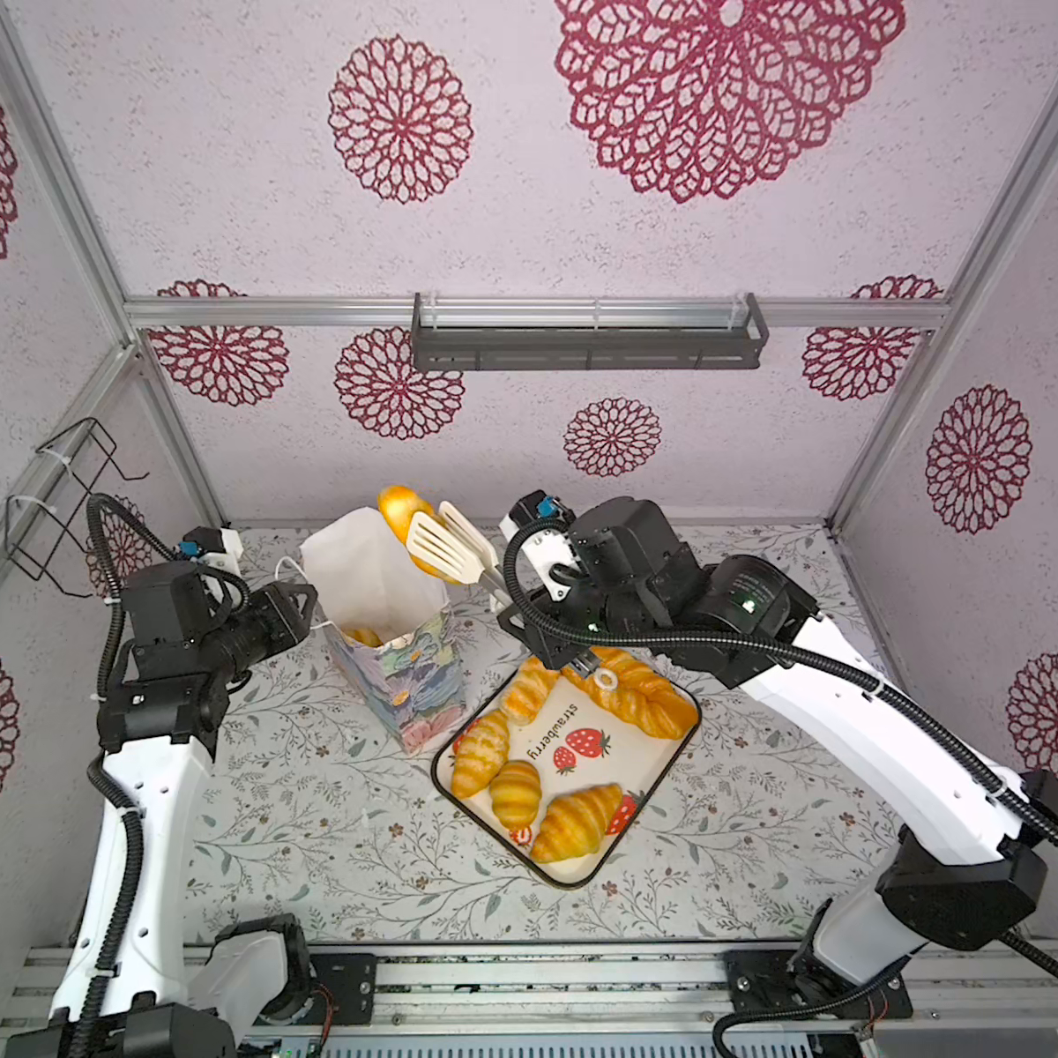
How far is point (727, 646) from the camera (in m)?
0.43
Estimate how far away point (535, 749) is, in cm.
94.8
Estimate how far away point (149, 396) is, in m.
1.02
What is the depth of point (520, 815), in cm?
86.7
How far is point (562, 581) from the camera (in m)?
0.54
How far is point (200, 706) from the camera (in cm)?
52.0
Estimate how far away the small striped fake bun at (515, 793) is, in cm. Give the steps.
Real size ≈ 8.9 cm
Edges: (515, 758), (515, 828)
Size in the image = 828 - 758 = 70 px
Focal length ≈ 660 px
Distance = focal length * real size / size in the image = 660 * 8.9 / 70 = 83.9 cm
